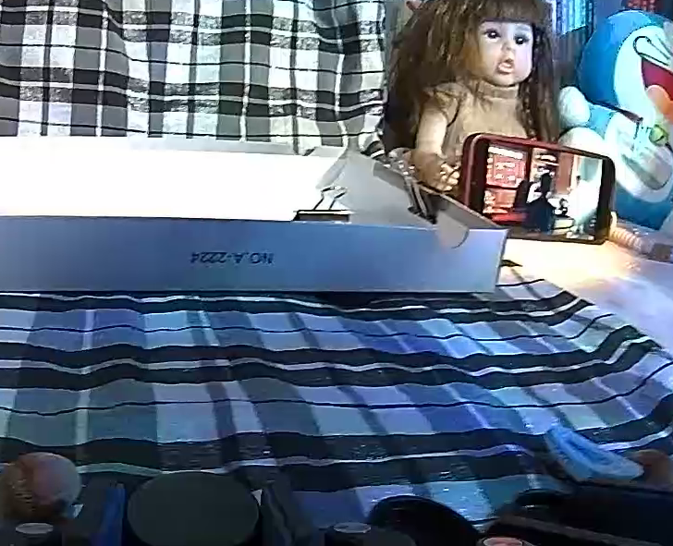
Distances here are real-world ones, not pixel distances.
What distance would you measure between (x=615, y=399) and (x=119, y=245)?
23.2 cm

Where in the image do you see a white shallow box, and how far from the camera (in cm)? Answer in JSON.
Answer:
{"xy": [201, 254], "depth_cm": 30.5}

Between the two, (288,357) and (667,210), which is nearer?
(288,357)

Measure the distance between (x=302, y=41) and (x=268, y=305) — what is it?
33.4 cm

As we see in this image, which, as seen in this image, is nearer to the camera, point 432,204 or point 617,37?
point 432,204

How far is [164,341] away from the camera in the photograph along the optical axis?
0.26 m

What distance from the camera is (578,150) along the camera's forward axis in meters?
0.58

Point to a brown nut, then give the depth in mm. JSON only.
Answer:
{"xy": [35, 485], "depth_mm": 157}

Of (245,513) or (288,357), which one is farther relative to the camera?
(288,357)

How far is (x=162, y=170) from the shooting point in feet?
1.64

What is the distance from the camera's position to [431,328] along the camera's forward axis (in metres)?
0.33

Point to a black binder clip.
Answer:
(326, 208)

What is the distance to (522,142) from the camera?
55.0cm

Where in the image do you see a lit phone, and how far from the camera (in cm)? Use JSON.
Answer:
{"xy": [539, 189], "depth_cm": 56.4}

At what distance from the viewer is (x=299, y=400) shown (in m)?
0.23

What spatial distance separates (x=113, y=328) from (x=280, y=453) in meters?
0.10

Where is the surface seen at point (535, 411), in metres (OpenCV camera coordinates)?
(0.082, 0.054, 0.268)

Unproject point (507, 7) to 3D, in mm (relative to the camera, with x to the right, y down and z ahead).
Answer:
(159, -233, 568)

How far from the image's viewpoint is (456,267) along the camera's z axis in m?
0.36

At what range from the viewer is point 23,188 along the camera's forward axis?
0.44 meters

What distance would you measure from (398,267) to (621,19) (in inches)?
19.69

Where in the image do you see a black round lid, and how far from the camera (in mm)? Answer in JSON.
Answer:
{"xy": [194, 522], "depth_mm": 122}

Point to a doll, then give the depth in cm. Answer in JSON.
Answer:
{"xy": [479, 74], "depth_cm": 59.5}
